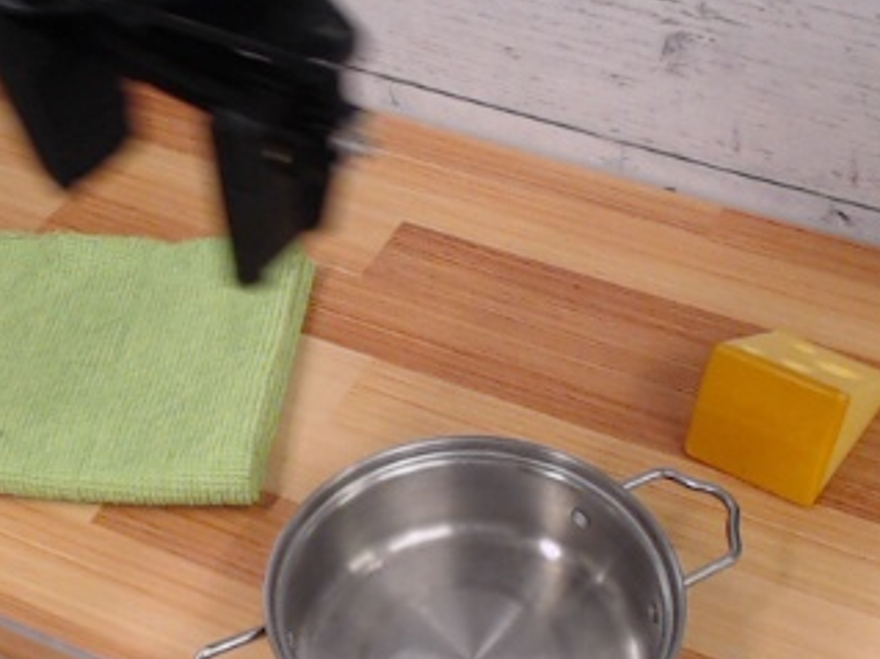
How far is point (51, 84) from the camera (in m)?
0.36
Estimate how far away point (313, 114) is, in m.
0.32
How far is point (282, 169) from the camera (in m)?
0.33
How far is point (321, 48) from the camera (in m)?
0.30
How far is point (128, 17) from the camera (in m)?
0.34
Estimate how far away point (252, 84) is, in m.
0.32
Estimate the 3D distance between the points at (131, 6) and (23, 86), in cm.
4.9
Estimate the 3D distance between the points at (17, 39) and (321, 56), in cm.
7.9
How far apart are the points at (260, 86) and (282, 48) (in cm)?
1.5
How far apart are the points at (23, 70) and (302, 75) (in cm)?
7.0
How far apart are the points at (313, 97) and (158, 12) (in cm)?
3.3
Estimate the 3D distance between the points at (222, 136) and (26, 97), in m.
0.06
